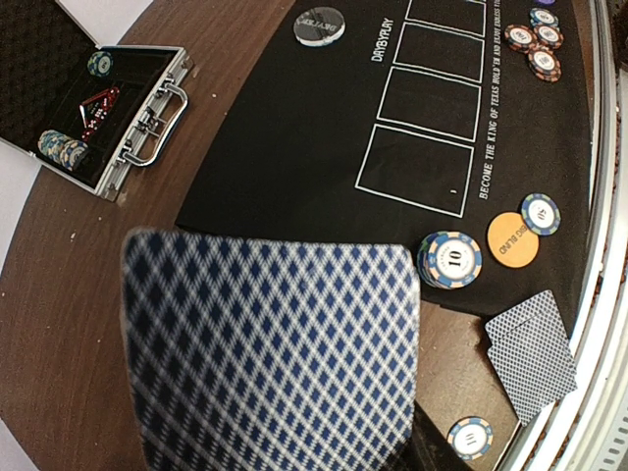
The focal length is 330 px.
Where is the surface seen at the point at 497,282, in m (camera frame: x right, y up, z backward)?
(0.143, -0.030, -0.243)

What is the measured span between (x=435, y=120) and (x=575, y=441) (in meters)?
0.332

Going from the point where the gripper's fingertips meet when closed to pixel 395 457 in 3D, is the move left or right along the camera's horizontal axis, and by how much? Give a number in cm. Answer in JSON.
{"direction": "right", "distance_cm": 1.6}

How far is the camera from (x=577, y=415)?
0.209m

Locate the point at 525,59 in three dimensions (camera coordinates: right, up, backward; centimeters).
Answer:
(22.9, 21.0, -28.5)

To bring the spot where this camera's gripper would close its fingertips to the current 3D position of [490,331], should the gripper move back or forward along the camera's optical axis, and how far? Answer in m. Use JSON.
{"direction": "forward", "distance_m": 0.134}

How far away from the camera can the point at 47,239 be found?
34.9 centimetres

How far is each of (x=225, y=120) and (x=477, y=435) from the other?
0.382 metres

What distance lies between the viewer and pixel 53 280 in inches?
13.07

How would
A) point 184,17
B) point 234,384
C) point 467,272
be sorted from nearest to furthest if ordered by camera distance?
point 234,384 < point 467,272 < point 184,17

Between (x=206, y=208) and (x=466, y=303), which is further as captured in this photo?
(x=206, y=208)

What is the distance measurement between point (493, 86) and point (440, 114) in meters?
0.074

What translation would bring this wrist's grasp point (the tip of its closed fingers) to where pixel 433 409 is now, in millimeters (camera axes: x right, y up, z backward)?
(89, -82, -144)

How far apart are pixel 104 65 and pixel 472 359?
59.3 centimetres

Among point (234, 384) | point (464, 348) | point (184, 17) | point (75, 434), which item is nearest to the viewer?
point (234, 384)

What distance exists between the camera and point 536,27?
0.282 metres

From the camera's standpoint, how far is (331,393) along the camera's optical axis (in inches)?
2.34

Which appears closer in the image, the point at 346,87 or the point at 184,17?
the point at 346,87

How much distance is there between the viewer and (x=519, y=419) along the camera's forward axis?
21.5cm

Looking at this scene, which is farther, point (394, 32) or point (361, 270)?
point (394, 32)

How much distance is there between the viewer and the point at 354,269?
0.062 metres

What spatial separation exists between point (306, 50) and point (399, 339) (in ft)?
1.171

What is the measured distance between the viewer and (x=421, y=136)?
285mm

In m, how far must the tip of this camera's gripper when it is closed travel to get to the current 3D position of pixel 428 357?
0.179

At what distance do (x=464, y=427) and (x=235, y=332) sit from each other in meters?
0.257

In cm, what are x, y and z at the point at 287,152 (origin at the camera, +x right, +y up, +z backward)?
(-3.3, 8.6, -29.9)

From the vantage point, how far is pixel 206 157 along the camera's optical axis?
30.7 cm
